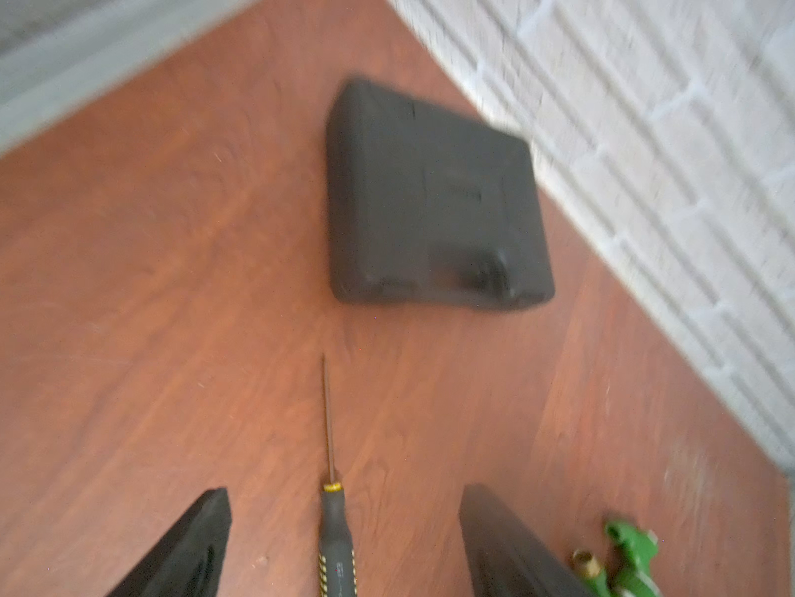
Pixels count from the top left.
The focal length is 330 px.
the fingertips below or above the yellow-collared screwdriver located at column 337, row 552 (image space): above
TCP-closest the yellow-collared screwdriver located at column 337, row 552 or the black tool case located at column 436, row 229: the yellow-collared screwdriver
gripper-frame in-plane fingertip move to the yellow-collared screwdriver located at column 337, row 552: left by 0.9 cm, then down by 18.6 cm
